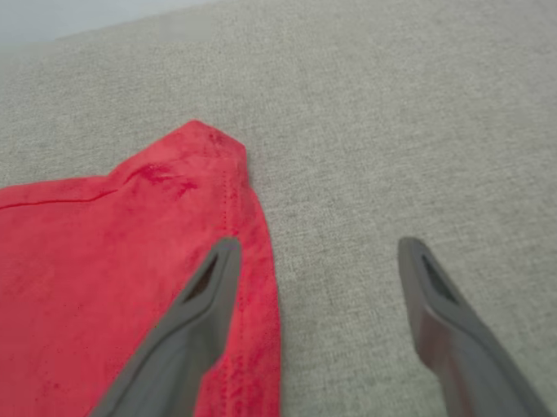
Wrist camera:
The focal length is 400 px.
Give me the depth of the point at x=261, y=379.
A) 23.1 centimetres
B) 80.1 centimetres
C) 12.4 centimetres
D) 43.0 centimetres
C)
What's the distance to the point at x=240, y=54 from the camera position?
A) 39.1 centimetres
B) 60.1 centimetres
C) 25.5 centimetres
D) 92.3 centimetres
C)
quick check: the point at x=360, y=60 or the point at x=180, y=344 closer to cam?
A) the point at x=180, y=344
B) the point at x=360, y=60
A)
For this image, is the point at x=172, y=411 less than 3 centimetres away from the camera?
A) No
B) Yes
A)
